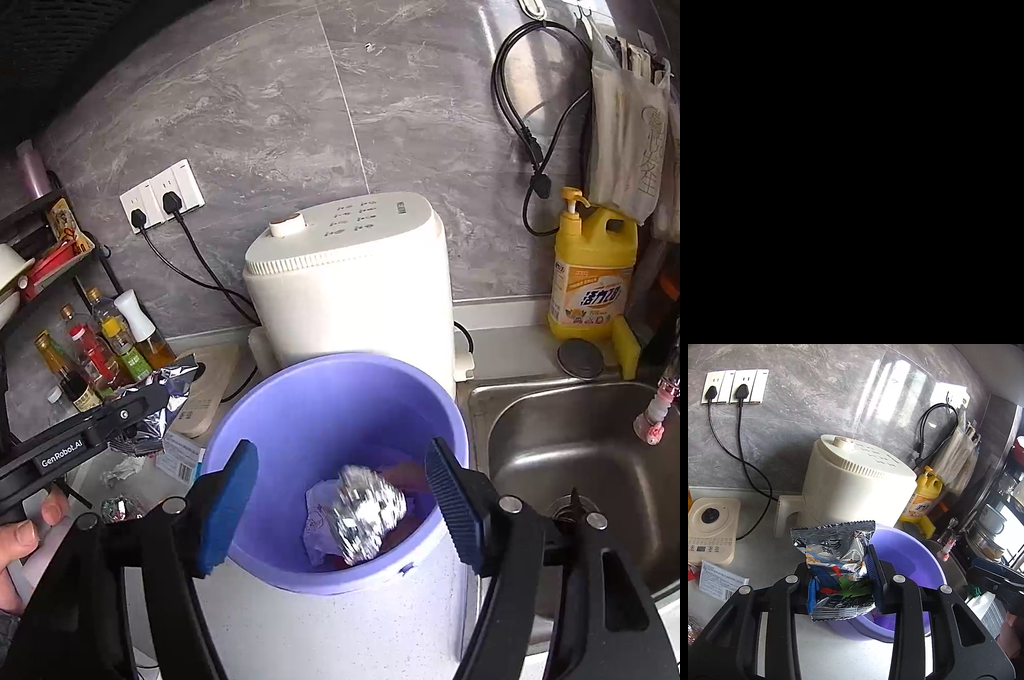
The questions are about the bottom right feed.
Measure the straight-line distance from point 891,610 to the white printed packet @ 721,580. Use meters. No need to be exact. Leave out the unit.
0.29

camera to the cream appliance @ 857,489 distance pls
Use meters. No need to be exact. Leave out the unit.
0.23

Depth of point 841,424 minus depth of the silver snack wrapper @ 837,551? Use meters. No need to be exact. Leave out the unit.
0.26

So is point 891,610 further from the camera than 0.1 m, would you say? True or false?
false

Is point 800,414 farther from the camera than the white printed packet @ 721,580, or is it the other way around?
point 800,414

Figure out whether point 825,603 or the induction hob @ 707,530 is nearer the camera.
point 825,603

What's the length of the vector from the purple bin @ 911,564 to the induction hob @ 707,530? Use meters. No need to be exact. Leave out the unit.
0.46

